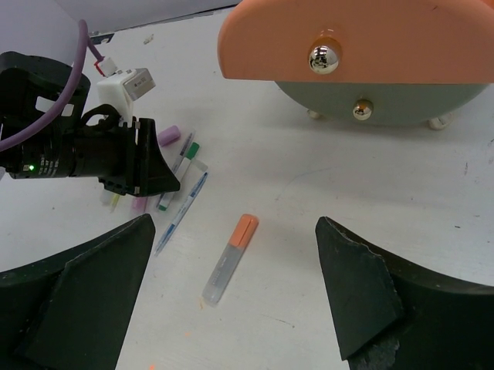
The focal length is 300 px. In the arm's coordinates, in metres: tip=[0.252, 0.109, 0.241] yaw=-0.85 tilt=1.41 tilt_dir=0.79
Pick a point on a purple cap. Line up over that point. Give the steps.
Purple cap: at (170, 135)
Going straight down, the gripper lands at: (322, 296)
Gap right in the image ≈ -0.223 m
Gap up in the image ≈ 0.273 m
Image right, in the arm's axes = (cos(yaw), sin(yaw)) = (cos(-0.85), sin(-0.85)) = (0.660, -0.751)
Image up, in the arm's axes = (-sin(yaw), cos(yaw)) = (0.751, 0.660)
Move = gap right · image right + gap up · image up = -0.223 · (0.660, -0.751) + 0.273 · (0.751, 0.660) = (0.058, 0.348) m
New position = tip + move = (0.252, 0.109) + (0.058, 0.348) = (0.310, 0.457) m
Length of the move = √(0.058² + 0.348²) = 0.353 m
Lined up before moving (within 0.02 m)? 0.353 ≥ 0.02, so no
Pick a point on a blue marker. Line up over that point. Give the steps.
Blue marker: at (197, 186)
Going straight down, the gripper lands at: (322, 296)
Gap right in the image ≈ -0.168 m
Gap up in the image ≈ 0.169 m
Image right, in the arm's axes = (cos(yaw), sin(yaw)) = (cos(-0.85), sin(-0.85)) = (0.660, -0.751)
Image up, in the arm's axes = (-sin(yaw), cos(yaw)) = (0.751, 0.660)
Move = gap right · image right + gap up · image up = -0.168 · (0.660, -0.751) + 0.169 · (0.751, 0.660) = (0.016, 0.238) m
New position = tip + move = (0.252, 0.109) + (0.016, 0.238) = (0.268, 0.347) m
Length of the move = √(0.016² + 0.238²) = 0.239 m
Lined up before moving (within 0.02 m)? 0.239 ≥ 0.02, so no
